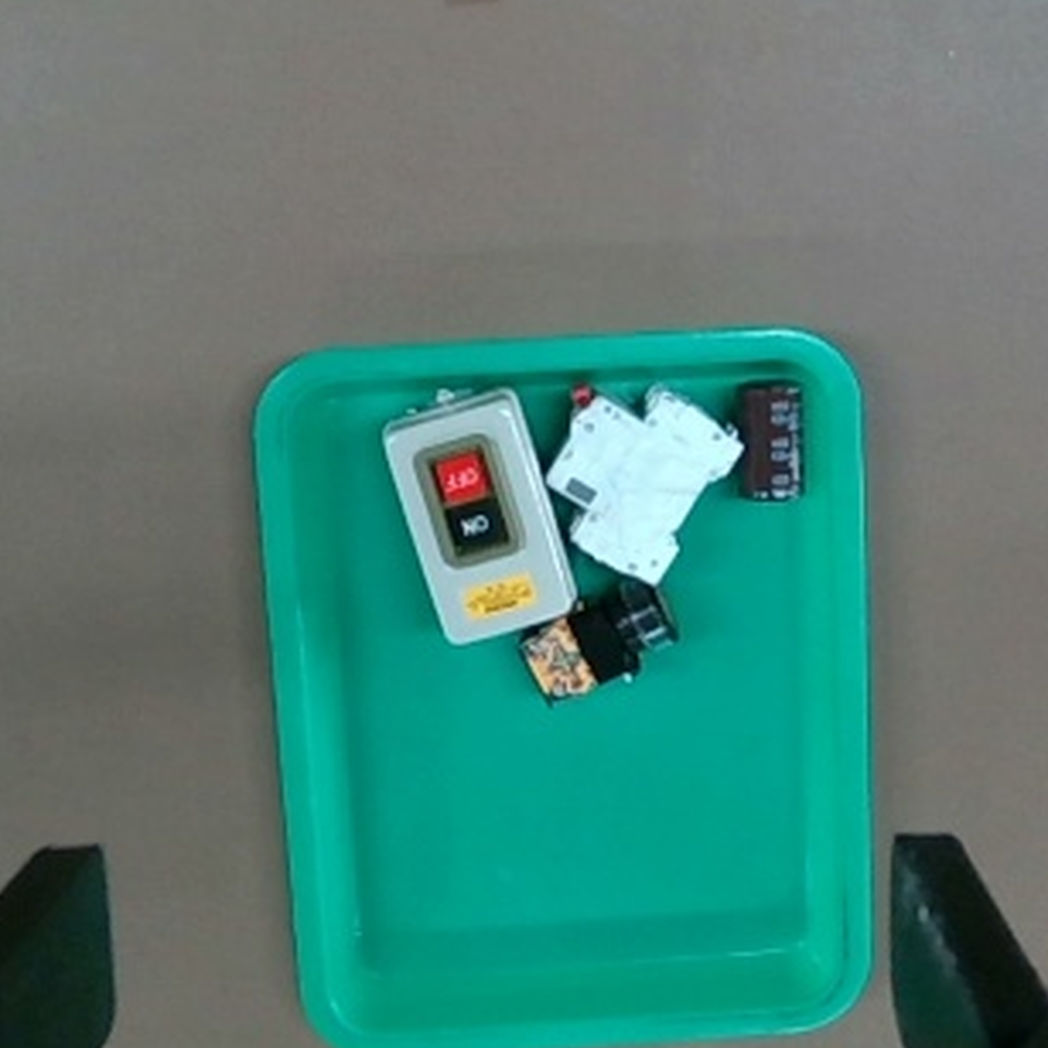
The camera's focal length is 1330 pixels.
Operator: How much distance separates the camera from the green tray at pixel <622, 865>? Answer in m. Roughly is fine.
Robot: Roughly 0.63 m from the viewpoint.
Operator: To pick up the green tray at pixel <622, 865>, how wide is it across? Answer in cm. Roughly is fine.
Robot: It's about 26 cm across.
